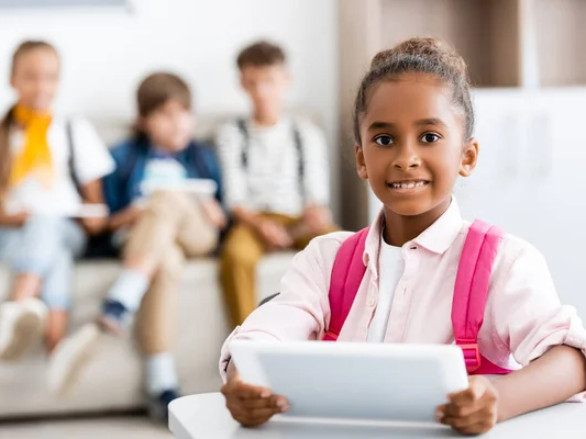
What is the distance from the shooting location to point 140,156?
343cm

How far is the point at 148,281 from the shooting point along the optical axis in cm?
310

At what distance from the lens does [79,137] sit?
3.42 m

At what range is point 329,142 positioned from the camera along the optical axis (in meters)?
4.03

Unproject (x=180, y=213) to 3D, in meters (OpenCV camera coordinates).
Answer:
(-0.34, -0.02, 3.24)

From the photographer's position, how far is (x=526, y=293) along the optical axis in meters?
1.17

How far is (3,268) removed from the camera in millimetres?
3111

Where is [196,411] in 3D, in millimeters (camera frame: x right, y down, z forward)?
(-101, 201, 1122)

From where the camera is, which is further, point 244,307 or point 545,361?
point 244,307

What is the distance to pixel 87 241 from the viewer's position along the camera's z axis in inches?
132

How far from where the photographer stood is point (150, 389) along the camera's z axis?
3068mm

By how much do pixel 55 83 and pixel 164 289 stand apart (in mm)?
755

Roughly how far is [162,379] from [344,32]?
1.53 meters

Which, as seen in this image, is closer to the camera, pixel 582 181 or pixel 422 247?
pixel 422 247

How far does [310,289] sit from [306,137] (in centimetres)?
222

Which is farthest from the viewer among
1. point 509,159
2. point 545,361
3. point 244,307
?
point 509,159

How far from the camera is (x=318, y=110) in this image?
402cm

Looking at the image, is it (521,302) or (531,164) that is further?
(531,164)

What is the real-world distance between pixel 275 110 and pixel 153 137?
412mm

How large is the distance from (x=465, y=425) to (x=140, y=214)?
7.71ft

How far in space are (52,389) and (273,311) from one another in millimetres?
1932

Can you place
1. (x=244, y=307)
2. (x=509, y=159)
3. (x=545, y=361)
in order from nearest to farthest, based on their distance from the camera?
(x=545, y=361) < (x=244, y=307) < (x=509, y=159)

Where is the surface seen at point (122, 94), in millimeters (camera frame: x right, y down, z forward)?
(-611, -447, 3846)
